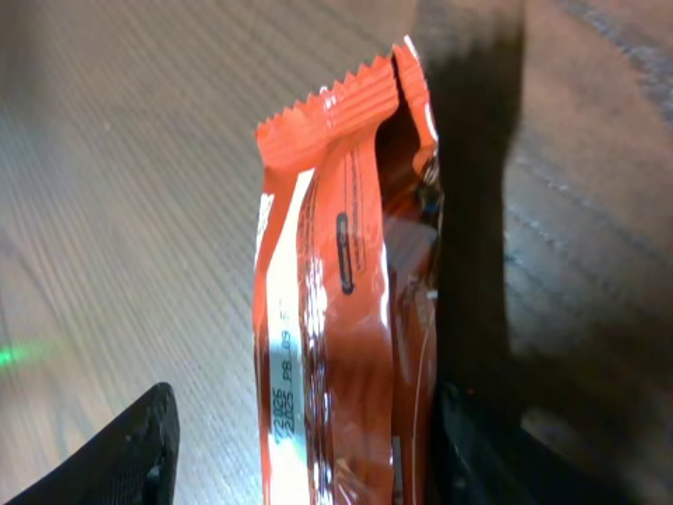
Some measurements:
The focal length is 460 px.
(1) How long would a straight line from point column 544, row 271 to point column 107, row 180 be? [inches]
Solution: 6.2 inches
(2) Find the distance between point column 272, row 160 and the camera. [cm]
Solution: 9.6 centimetres
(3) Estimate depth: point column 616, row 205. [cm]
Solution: 7.9 centimetres
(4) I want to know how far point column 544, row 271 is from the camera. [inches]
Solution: 3.4 inches
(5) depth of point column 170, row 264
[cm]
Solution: 15.2 centimetres
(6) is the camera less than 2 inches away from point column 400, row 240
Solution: No
